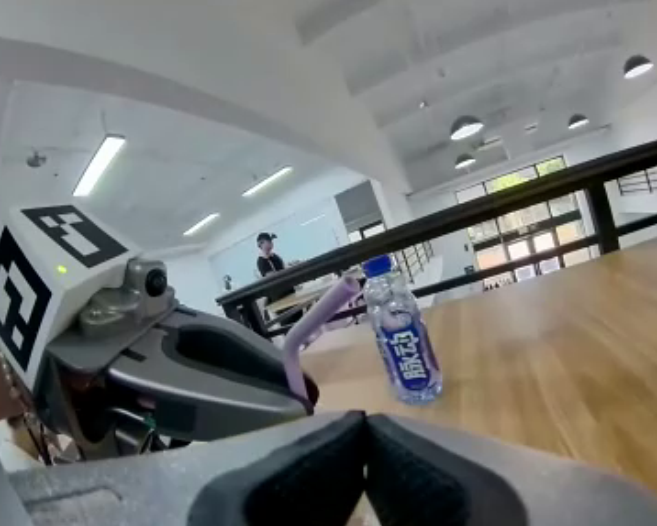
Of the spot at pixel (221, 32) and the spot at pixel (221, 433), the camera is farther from the spot at pixel (221, 32).
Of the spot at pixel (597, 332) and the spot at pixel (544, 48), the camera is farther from the spot at pixel (544, 48).
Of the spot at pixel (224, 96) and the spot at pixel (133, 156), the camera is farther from the spot at pixel (133, 156).
